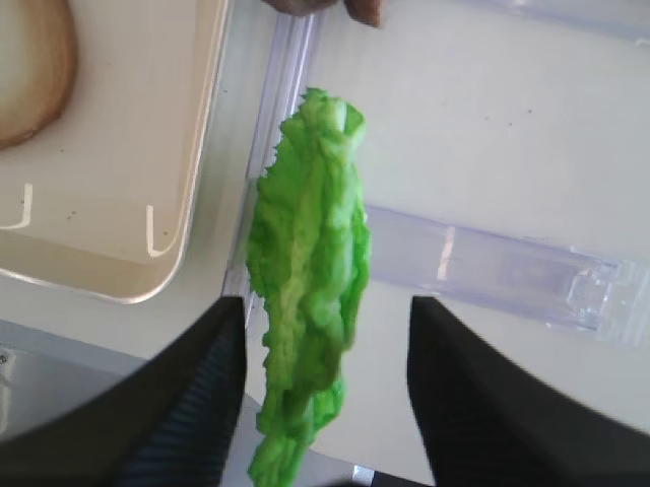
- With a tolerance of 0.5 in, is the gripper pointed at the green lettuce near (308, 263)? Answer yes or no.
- no
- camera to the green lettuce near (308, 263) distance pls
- I'd estimate 4.5 in.
